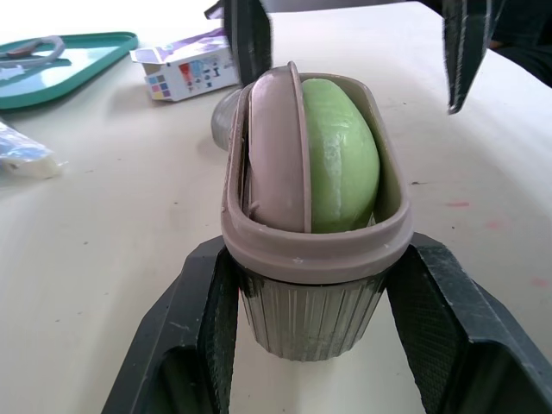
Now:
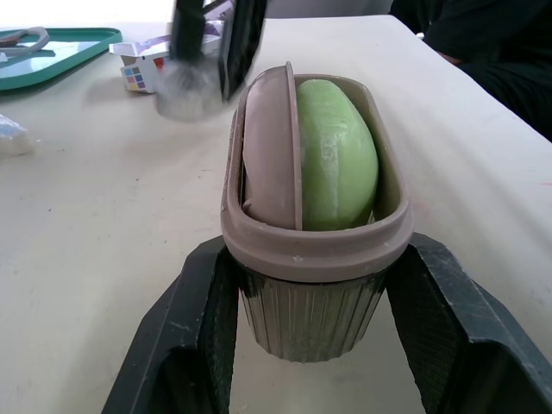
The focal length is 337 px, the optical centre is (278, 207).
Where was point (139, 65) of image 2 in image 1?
[163, 72]
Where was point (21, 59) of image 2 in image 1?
[38, 71]
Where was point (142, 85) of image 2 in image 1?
[168, 94]
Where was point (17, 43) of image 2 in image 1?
[33, 53]
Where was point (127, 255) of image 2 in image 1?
hidden
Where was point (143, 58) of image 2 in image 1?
[168, 65]
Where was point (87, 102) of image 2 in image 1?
[110, 113]
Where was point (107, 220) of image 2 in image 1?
[147, 254]
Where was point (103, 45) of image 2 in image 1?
[122, 51]
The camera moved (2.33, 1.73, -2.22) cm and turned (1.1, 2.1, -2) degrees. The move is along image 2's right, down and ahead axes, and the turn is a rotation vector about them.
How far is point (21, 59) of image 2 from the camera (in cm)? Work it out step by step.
Same point in image 1: (38, 71)
Lens distortion: too large to triangulate
Depth by eye ≈ 39.1 cm
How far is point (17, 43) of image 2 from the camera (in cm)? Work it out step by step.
Same point in image 1: (33, 53)
Lens distortion: too large to triangulate
Depth by eye ≈ 42.2 cm
